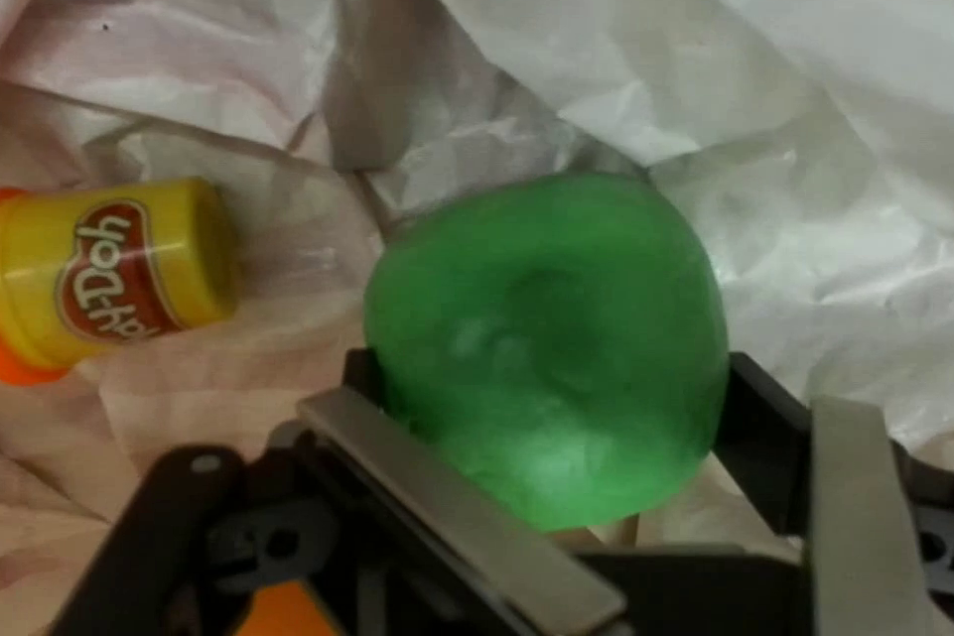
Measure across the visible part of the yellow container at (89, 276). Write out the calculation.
Real span ≈ 4.1 cm
Edges: (82, 191), (95, 355)
Span in pixels = √((95 - 82)² + (355 - 191)²) = 165 px
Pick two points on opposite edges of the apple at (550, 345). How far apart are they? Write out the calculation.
Real span ≈ 6.9 cm
Edges: (503, 187), (605, 524)
Span in pixels = √((605 - 503)² + (524 - 187)²) = 352 px
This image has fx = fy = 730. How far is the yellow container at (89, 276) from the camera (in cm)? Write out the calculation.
Depth = focal length · real span / span in pixels = 730 · 4.1 / 165 = 18.1 cm
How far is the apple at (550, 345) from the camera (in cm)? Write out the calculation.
Depth = focal length · real span / span in pixels = 730 · 6.9 / 352 = 14.3 cm
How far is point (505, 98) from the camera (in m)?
0.176
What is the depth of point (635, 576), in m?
0.089
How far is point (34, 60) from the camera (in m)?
0.168
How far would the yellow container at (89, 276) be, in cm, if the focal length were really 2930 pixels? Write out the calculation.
Depth = focal length · real span / span in pixels = 2930 · 4.1 / 165 = 72.8 cm
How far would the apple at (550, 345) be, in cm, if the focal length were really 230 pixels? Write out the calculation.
Depth = focal length · real span / span in pixels = 230 · 6.9 / 352 = 4.5 cm
